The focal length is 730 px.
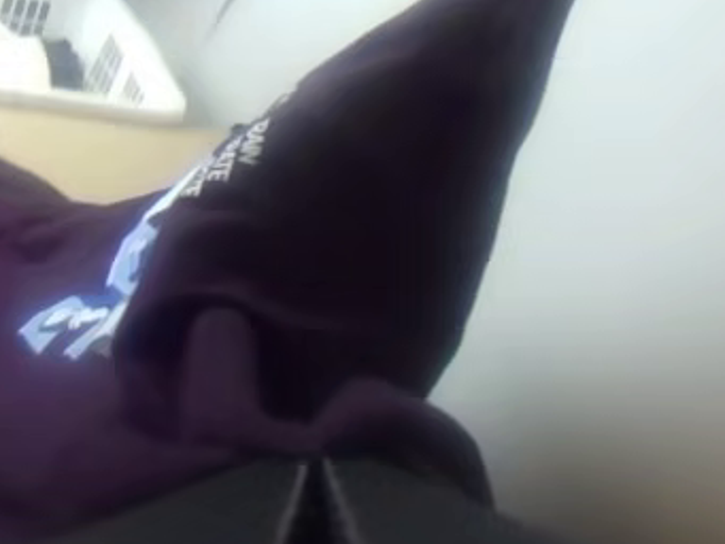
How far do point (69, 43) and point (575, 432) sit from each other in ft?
2.971

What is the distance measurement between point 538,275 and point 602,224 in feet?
0.264

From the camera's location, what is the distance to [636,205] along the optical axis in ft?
1.975

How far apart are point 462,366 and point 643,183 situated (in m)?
0.257

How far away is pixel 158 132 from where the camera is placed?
0.814m

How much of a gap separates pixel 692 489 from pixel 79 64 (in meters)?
0.995

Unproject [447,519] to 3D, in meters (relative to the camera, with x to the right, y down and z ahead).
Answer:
(0.008, 0.024, 0.067)

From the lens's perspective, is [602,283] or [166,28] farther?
[166,28]

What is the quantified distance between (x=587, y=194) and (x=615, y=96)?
0.093 m

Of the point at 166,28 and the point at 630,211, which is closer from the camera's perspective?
the point at 630,211

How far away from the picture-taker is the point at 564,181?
657 mm

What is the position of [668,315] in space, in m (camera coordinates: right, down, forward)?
(0.256, 0.036, 0.573)

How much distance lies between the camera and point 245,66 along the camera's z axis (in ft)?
3.531

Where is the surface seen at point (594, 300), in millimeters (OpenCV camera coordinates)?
(206, 25, 626)

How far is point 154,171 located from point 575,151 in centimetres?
43.3

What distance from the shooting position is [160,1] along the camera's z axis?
4.403ft

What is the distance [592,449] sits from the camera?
61.4 centimetres

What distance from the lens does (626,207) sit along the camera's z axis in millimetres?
609

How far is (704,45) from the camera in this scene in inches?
21.80

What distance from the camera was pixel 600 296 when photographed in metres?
0.622
